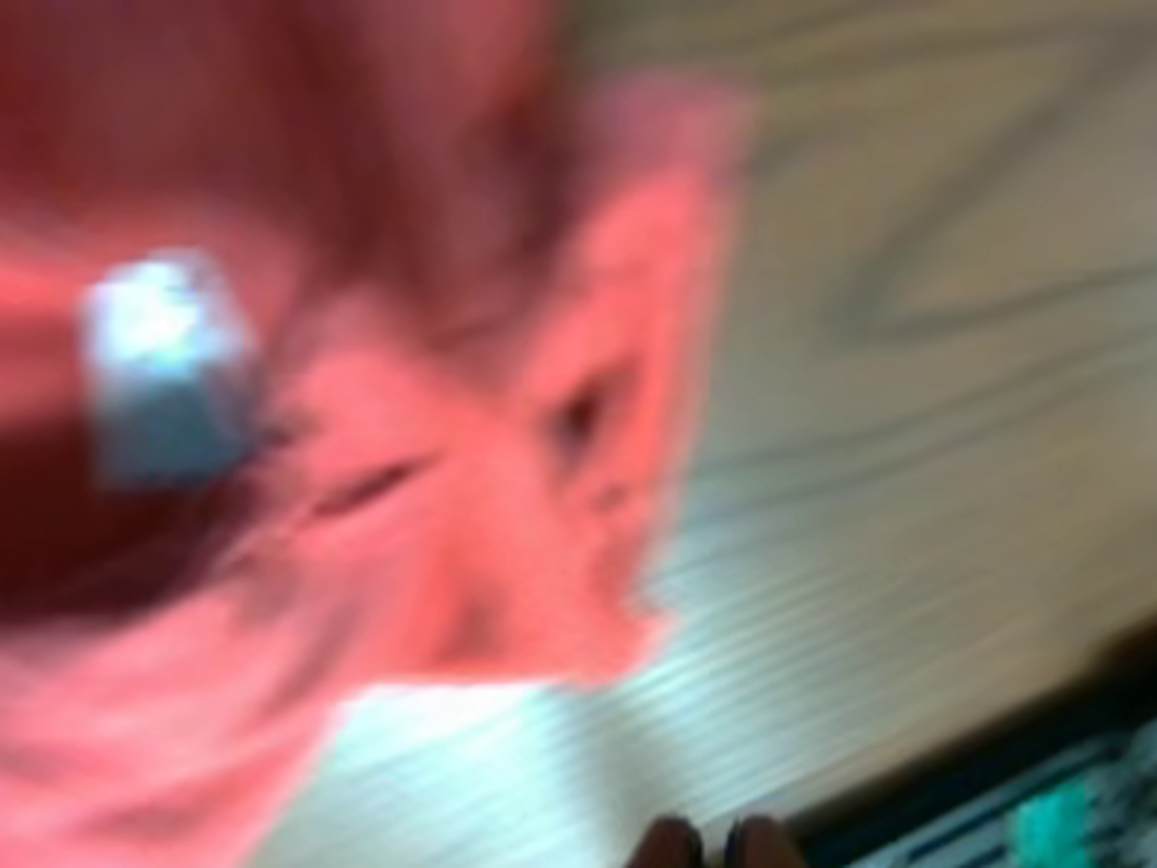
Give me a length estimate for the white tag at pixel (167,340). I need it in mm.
Somewhere around 35 mm.
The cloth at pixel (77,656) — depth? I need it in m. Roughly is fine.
Roughly 0.14 m.
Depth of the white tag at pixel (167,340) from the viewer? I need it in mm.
About 140 mm.
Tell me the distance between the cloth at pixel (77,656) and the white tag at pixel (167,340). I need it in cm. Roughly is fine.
Roughly 5 cm.
